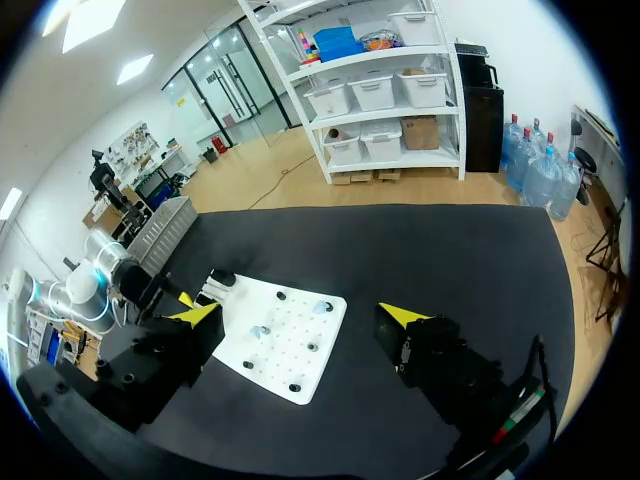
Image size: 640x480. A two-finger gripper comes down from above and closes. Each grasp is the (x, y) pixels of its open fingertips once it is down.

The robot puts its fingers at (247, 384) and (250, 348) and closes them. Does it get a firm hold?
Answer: Yes

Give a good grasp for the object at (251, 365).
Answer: [[249, 376], [251, 356]]

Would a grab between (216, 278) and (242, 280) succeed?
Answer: Yes

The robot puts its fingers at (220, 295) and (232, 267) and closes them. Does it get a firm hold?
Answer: Yes

